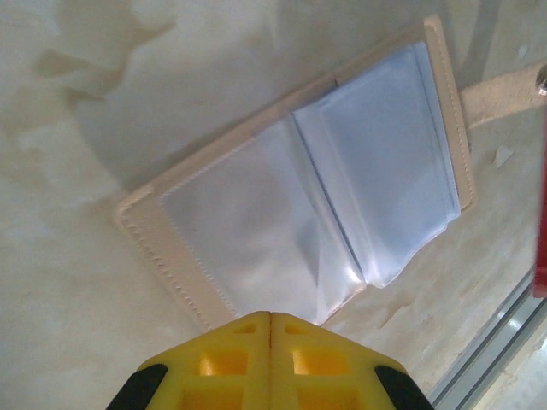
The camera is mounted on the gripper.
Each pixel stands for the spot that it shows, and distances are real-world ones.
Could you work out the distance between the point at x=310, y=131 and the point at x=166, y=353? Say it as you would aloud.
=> ten centimetres
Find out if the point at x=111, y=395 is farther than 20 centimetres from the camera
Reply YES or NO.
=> NO
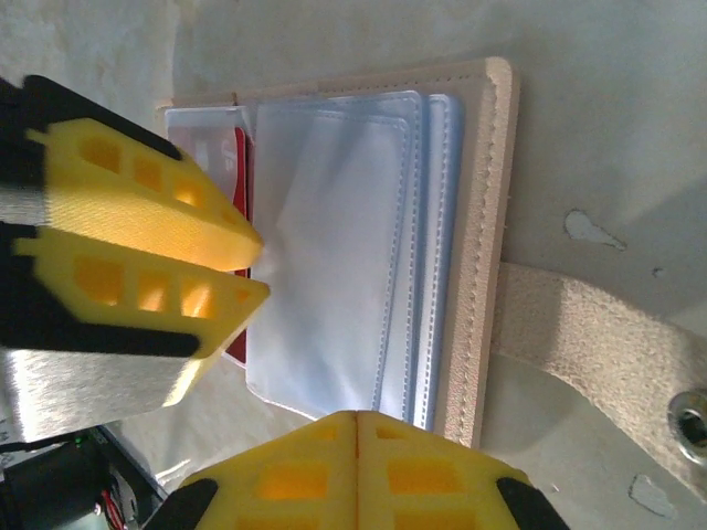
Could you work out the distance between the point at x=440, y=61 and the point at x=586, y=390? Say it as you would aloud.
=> eight centimetres
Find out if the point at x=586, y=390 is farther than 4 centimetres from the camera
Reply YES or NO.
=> YES
